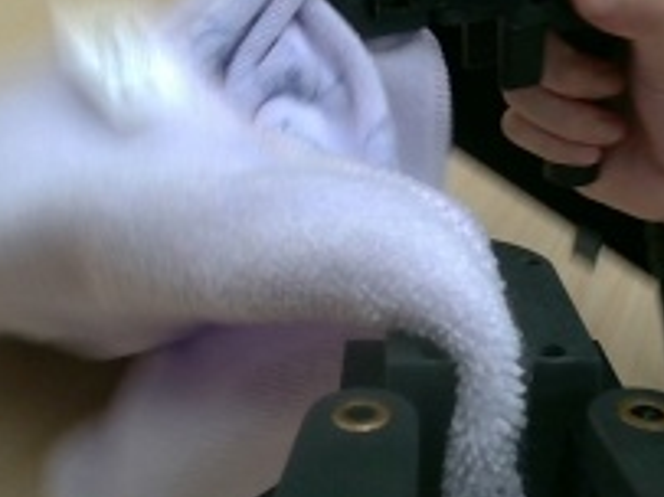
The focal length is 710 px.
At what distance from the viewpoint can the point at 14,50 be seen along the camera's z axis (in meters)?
0.423

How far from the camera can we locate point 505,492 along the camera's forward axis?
76 millimetres

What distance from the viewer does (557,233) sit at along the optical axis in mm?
515

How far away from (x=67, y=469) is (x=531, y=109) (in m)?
0.210

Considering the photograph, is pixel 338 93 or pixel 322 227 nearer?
pixel 322 227

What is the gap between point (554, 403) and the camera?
77 millimetres

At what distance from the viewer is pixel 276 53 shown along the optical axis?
21.9 cm

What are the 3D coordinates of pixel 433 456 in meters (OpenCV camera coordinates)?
(0.012, 0.024, 0.079)

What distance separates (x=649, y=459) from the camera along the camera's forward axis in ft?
0.202

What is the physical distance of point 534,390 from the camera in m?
0.077

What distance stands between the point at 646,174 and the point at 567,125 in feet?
0.147

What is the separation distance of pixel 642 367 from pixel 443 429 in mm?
391

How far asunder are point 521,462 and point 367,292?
27 mm

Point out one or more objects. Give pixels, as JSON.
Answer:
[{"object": "cloth", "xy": [194, 243]}]

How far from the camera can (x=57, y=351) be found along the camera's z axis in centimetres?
27.5

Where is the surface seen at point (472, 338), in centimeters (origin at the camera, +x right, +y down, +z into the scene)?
(1.6, 1.0, 8.0)

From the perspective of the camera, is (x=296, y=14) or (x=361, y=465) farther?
(x=296, y=14)
